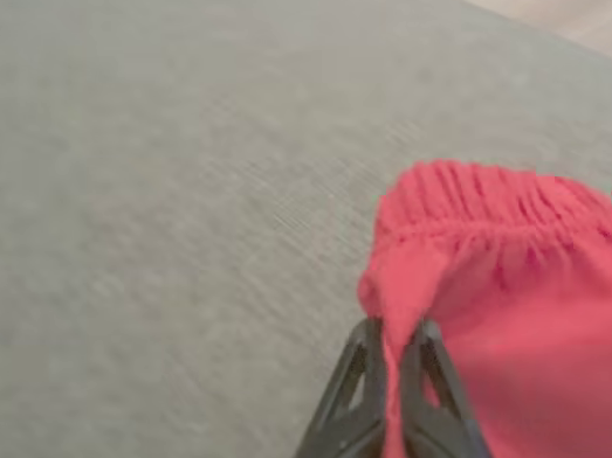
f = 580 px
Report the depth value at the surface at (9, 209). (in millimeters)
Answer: 193mm
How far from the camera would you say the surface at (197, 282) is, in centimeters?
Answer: 15.8cm
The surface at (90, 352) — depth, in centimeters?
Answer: 14.6cm
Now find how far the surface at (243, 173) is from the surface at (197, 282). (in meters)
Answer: 0.047m
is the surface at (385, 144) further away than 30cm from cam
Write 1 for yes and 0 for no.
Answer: 0
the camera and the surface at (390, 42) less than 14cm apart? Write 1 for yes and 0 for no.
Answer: 0
